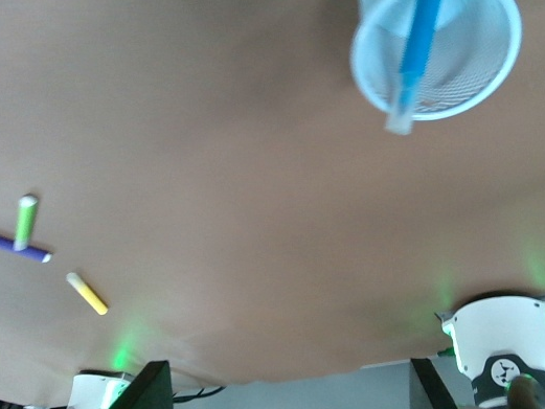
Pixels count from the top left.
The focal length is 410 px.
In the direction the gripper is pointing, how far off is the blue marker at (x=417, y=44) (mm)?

101 mm

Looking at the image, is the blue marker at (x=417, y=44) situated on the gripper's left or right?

Right

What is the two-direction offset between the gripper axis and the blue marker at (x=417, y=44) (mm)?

73 mm right and 155 mm up

